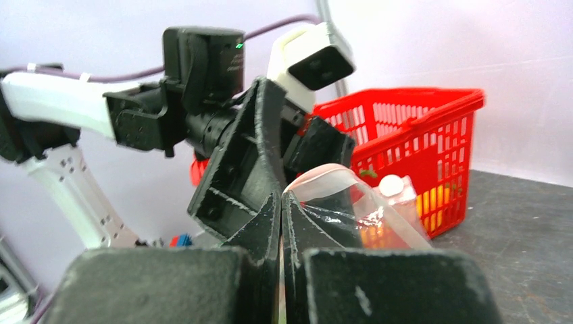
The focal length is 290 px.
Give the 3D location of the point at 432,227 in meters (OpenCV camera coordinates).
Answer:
(0.253, 0.110, 0.498)

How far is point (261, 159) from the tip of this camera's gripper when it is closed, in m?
0.037

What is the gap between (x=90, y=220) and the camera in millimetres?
440

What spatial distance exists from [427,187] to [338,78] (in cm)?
30.6

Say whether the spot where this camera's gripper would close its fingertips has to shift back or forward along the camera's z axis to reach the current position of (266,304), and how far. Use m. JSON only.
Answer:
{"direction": "back", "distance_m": 0.092}

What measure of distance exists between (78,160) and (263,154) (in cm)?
40.7

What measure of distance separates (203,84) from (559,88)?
0.637 meters

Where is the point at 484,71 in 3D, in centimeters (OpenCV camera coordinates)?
(42.8, -19.7, 62.0)

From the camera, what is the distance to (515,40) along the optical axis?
0.554m

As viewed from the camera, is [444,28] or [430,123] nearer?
[430,123]

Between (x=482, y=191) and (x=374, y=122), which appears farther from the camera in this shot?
(x=374, y=122)

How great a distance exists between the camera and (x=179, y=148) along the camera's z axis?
808 mm

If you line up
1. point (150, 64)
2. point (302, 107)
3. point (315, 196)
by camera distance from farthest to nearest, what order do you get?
point (150, 64) > point (302, 107) > point (315, 196)

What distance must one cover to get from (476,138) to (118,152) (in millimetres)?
882

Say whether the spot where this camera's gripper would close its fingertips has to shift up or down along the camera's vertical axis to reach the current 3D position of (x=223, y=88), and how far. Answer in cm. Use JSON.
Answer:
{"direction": "up", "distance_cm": 8.1}

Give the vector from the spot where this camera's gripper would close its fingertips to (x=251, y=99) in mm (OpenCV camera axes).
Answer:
(-19, -55, 26)

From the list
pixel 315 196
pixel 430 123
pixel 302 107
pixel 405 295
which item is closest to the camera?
pixel 405 295

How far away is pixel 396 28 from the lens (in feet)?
2.494

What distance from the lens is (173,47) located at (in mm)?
253

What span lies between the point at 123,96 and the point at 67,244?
0.645 meters

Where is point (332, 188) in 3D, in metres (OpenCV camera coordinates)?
(0.024, 0.013, 0.149)

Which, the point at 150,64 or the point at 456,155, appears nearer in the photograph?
the point at 456,155

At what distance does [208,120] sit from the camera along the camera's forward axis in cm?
26.0

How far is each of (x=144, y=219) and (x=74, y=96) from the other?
55.8cm

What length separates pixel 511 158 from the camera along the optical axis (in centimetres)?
63.6

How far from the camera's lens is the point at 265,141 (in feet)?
0.558

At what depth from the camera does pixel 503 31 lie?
0.565 m
